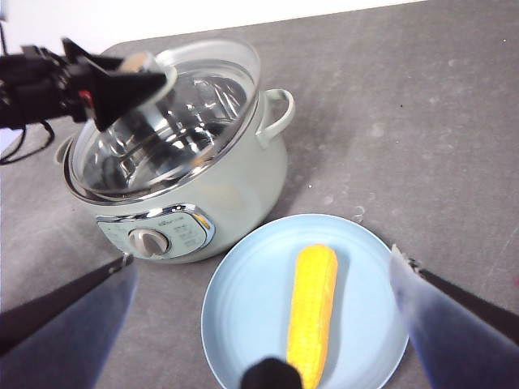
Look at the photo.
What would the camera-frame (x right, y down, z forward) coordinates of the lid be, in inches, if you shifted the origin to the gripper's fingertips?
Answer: (-5.4, -4.1, 15.0)
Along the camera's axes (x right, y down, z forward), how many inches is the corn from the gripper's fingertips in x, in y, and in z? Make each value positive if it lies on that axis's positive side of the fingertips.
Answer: (1.9, 1.7, 8.3)
